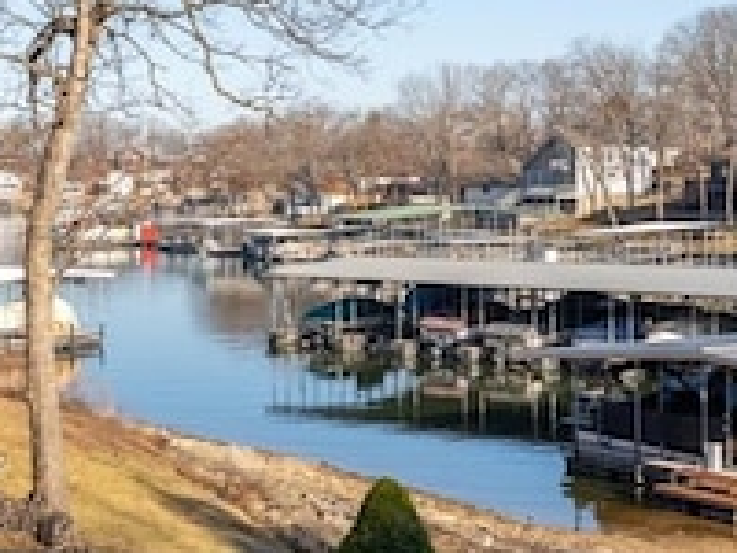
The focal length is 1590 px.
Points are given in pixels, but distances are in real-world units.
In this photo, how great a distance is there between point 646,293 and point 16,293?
26281 mm

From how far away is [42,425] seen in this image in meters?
15.1

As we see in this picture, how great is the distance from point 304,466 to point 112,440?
5.24m

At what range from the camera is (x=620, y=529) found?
107 feet

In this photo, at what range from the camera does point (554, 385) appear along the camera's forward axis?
179 ft

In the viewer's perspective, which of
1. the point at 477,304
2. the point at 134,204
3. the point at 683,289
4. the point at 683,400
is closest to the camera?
the point at 134,204

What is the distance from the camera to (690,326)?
5942 centimetres

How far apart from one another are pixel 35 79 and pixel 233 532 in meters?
6.34

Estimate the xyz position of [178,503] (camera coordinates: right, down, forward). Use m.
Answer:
(-2.32, 2.77, 19.44)

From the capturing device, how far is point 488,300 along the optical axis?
223 feet

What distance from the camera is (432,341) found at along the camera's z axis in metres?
62.0

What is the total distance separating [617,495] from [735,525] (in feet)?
13.3

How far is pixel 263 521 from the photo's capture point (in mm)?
20401

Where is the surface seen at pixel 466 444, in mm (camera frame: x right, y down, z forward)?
(2507, 4453, 43678)

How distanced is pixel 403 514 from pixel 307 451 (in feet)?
81.0

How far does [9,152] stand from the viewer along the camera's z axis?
19365 mm

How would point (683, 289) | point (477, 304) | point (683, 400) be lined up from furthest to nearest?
point (477, 304) > point (683, 289) > point (683, 400)

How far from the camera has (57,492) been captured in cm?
1516

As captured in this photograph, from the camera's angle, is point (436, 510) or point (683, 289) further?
point (683, 289)

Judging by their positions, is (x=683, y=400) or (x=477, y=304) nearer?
(x=683, y=400)

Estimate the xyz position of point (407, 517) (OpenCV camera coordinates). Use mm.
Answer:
(336, 2292, 15530)

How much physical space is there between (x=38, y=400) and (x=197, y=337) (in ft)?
168

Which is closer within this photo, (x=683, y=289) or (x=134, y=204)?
(x=134, y=204)
